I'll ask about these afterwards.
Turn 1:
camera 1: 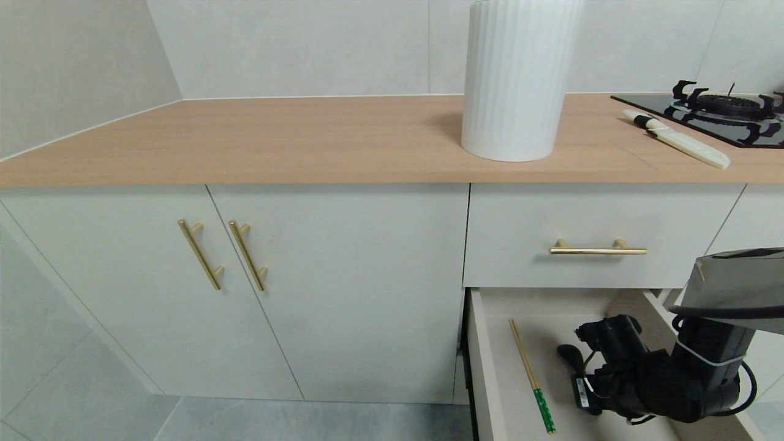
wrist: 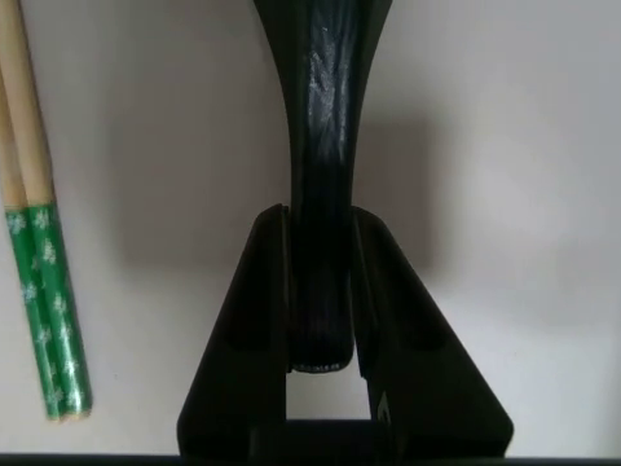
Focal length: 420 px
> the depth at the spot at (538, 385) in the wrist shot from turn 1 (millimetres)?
167
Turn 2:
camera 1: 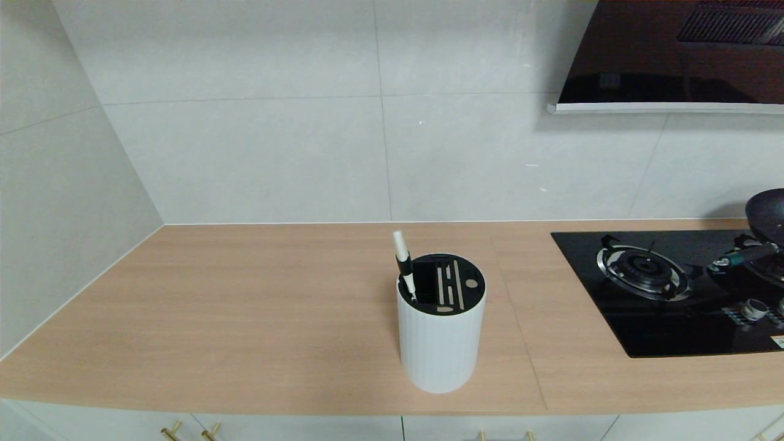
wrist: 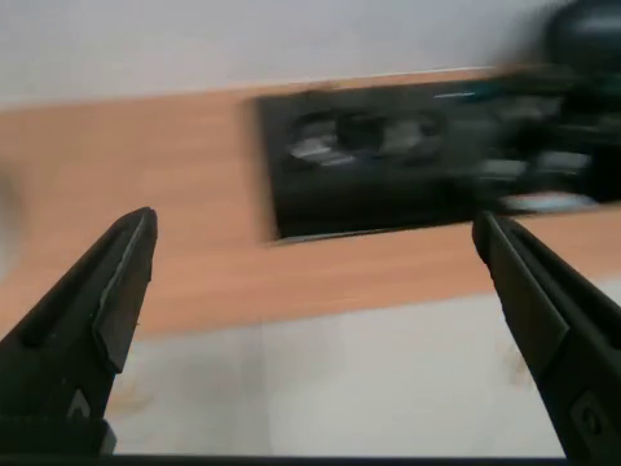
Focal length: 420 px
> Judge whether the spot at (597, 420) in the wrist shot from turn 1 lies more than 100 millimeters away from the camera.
Yes
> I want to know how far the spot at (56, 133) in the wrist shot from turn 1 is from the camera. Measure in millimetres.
146
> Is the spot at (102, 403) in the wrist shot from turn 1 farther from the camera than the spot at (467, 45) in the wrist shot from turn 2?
No
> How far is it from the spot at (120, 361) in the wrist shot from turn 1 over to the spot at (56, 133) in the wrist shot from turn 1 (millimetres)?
95
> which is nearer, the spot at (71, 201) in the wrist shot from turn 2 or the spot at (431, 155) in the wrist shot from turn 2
spot at (71, 201) in the wrist shot from turn 2
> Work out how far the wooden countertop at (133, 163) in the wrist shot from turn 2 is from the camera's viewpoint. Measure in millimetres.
559
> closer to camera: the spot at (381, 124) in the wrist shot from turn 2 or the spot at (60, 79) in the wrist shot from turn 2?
spot at (381, 124) in the wrist shot from turn 2
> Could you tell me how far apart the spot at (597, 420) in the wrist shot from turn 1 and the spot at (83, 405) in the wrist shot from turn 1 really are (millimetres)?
207
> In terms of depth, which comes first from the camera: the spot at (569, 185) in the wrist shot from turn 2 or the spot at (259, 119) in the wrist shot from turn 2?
spot at (569, 185) in the wrist shot from turn 2
